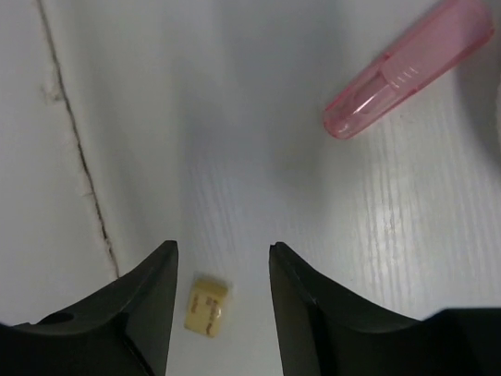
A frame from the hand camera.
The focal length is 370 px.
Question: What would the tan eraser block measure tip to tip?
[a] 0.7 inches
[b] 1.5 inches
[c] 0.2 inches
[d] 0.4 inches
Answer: b

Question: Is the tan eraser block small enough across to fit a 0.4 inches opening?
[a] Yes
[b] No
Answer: b

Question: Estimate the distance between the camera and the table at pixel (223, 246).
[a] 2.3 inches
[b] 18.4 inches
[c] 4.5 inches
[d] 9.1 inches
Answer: d

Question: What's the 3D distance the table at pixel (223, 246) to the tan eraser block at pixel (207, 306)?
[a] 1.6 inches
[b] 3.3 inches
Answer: a

